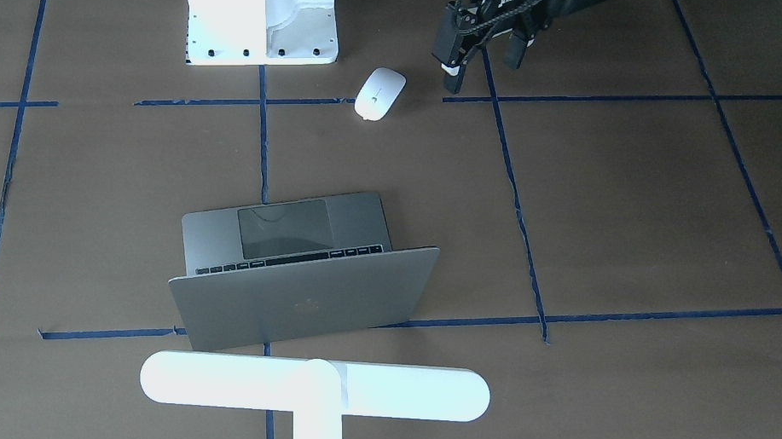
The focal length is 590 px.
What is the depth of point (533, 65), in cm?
106.1
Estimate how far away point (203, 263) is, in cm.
85.9
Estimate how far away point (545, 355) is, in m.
0.840
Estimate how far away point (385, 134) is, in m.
0.978
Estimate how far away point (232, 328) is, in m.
0.756
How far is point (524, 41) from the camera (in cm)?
65.6
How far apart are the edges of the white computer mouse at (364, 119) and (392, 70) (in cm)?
11.1
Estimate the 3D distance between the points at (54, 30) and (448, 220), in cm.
75.9
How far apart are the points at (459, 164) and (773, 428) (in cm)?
57.4
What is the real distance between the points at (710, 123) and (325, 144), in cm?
67.4
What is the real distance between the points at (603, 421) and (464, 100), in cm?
55.6
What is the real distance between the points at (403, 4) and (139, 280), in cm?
71.1
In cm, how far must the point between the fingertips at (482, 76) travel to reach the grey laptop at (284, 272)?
31.8
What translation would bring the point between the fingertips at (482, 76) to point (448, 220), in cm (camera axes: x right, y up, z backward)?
2.2, -14.9, -25.0
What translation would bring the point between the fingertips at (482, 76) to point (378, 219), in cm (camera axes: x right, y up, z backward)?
-9.0, -14.8, -23.7
